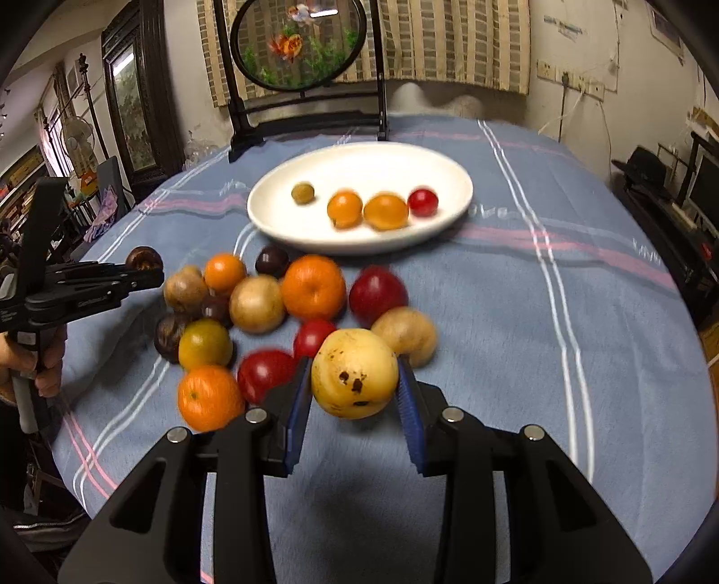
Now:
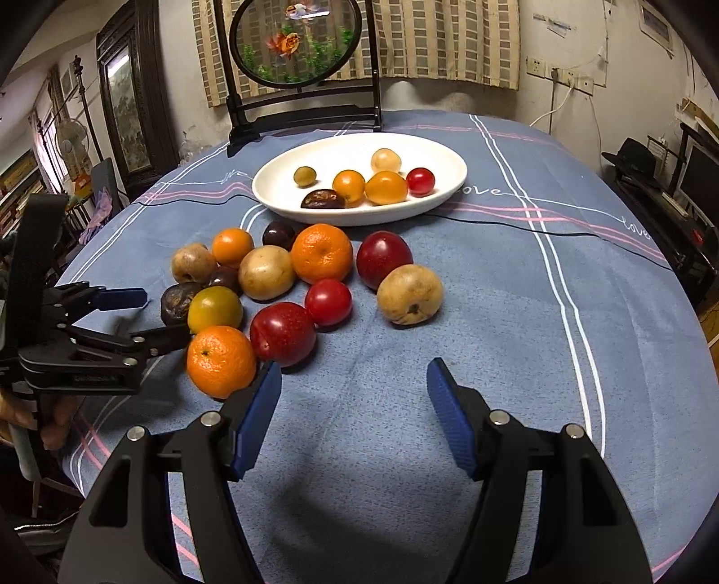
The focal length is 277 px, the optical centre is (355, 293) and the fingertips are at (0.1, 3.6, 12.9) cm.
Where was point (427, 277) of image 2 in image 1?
[420, 326]
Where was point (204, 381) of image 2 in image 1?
[193, 421]
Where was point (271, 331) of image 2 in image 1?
[257, 380]
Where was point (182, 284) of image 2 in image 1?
[174, 313]
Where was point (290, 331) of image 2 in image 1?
[276, 380]
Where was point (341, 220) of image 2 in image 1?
[337, 249]
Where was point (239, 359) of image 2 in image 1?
[226, 403]
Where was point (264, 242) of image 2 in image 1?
[257, 269]
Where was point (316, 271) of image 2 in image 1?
[306, 309]
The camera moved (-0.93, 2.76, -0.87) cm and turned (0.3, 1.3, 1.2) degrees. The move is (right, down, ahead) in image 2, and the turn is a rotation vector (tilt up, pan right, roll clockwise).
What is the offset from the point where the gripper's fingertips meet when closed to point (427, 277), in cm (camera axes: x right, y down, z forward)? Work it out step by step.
Match in image 1: (420, 326)
Lens distortion: small
With the camera's turn undone = (420, 326) rotated by (-0.3, -1.3, -1.2) degrees = (414, 326)
Shift in y = 326 - 277 = 49 px
Pixels from centre = 326 - 293 = 33 px
Depth = (focal length * move down - pixels from centre * move ahead) / shift = (277 * 2.76 - 33 * (-0.87)) / 49 = (764.52 - (-28.71)) / 49 = 793.23 / 49 = 16.2 cm
Right of the camera = (x - centre x) * depth / focal length = (427 - 355) * 16.2 / 277 = 4.2 cm
Down from the camera = (y - centre y) * depth / focal length = (277 - 293) * 16.2 / 277 = -0.9 cm
From the fingertips = (right, down, depth) - fingertips = (4.2, -0.9, 16.2) - (0.1, 3.6, 12.9) = (4.1, -4.5, 3.3) cm
Between the fingers? no
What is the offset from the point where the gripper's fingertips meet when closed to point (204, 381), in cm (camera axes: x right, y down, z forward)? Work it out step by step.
Match in image 1: (193, 421)
Lens distortion: too large to triangulate
Depth ~ 13.4 cm
Right of the camera ~ -8.6 cm
Down from the camera ~ 5.0 cm
From the fingertips = (right, down, depth) - fingertips = (-8.6, 5.0, 13.4) - (0.1, 3.6, 12.9) = (-8.7, 1.4, 0.5) cm
Between the fingers? no
